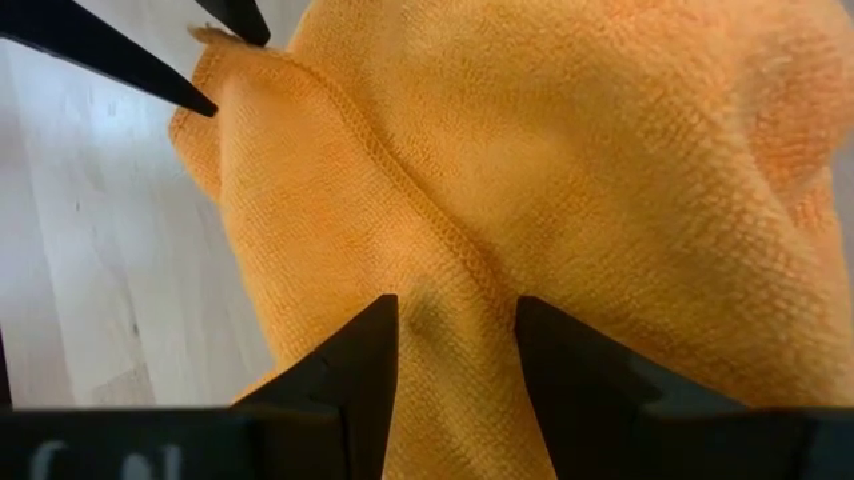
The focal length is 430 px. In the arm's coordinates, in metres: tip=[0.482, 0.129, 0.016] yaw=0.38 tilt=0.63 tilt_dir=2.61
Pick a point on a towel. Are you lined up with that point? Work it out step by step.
Towel: at (447, 300)
Where the gripper would land if it went straight down: (476, 314)
Offset right in the image ≈ -0.008 m
Offset up in the image ≈ 0.003 m
Image right, in the arm's axes = (cos(yaw), sin(yaw)) = (cos(0.38), sin(0.38)) = (0.929, 0.371)
Image up, in the arm's axes = (-sin(yaw), cos(yaw)) = (-0.371, 0.929)
Move = offset right × image right + offset up × image up = -0.008 × (0.929, 0.371) + 0.003 × (-0.371, 0.929) = (-0.009, 0.000) m
New position = tip + move = (0.482, 0.129) + (-0.009, 0.000) = (0.473, 0.129) m
Length of the move = √((-0.009)² + 0.000²) = 0.009 m
Lined up (within 0.02 m)? 0.009 < 0.02, so yes
